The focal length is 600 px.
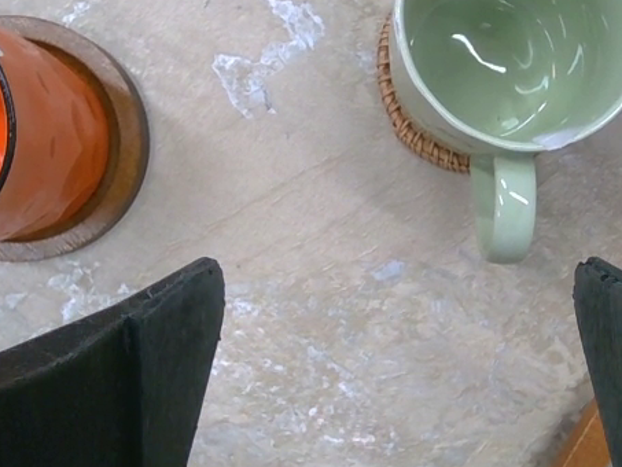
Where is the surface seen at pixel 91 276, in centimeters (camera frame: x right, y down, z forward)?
(-10.1, 2.0, 29.9)

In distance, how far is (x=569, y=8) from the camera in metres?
0.227

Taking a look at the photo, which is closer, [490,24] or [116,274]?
[490,24]

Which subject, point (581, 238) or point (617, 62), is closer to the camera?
point (617, 62)

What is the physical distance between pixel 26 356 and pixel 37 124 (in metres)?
0.138

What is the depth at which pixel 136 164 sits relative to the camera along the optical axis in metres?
0.283

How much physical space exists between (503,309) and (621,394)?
0.574 ft

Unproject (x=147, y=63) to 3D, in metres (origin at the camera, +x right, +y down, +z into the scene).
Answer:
(-0.075, -0.079, 0.290)

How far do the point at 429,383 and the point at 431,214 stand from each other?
83 millimetres

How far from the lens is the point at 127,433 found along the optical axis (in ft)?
0.343

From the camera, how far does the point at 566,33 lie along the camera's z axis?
9.32 inches

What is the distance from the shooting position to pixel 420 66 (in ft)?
0.868

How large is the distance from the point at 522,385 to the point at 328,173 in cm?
14.1

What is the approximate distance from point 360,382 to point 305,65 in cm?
15.4

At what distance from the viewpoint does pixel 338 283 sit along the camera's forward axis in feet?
0.949

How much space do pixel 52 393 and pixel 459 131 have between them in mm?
142

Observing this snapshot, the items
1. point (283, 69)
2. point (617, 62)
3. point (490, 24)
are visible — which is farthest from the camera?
point (283, 69)

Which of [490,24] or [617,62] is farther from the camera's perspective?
[490,24]

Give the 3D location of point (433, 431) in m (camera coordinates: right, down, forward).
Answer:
(0.060, 0.097, 0.291)

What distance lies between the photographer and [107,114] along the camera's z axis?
0.281 m

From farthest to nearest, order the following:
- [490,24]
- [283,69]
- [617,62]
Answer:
[283,69] > [490,24] > [617,62]

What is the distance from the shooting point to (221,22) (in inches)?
11.23

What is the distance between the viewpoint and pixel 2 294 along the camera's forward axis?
303 millimetres
